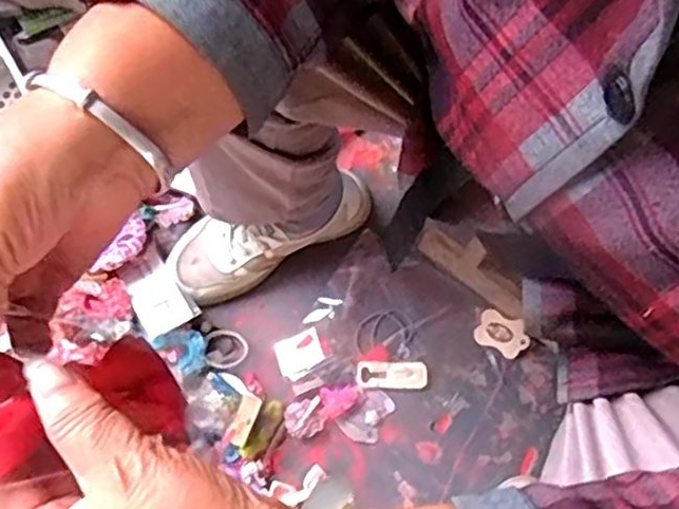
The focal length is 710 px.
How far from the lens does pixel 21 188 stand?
256 mm

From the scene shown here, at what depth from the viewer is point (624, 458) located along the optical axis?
0.37 m

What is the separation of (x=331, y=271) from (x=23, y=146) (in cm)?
57.9

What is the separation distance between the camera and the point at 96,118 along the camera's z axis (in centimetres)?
27.1

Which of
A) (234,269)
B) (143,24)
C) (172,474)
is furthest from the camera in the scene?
(234,269)

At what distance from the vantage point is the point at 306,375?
2.530ft

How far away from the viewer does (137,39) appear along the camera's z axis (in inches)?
10.90

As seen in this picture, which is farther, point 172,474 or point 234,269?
point 234,269

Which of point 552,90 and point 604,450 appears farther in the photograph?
point 604,450

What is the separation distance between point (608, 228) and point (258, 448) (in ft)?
1.85

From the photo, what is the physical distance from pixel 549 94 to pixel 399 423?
57.5cm

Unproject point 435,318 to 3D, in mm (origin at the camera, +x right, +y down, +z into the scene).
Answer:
(111, 73, 808)

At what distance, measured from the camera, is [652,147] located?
246 mm

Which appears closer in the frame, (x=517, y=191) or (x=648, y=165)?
(x=648, y=165)

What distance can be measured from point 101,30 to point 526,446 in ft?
2.12

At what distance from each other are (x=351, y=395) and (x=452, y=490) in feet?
0.49

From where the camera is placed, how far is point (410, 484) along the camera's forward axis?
76.3 cm

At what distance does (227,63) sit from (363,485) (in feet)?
1.90

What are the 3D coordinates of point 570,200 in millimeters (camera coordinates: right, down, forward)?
(92, -22, 276)

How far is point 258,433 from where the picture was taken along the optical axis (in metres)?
0.76

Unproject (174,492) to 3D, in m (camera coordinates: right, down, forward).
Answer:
(-0.055, 0.080, 0.240)

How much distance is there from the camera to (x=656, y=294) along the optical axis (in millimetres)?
267

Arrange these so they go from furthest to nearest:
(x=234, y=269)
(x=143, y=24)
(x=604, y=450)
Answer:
1. (x=234, y=269)
2. (x=604, y=450)
3. (x=143, y=24)
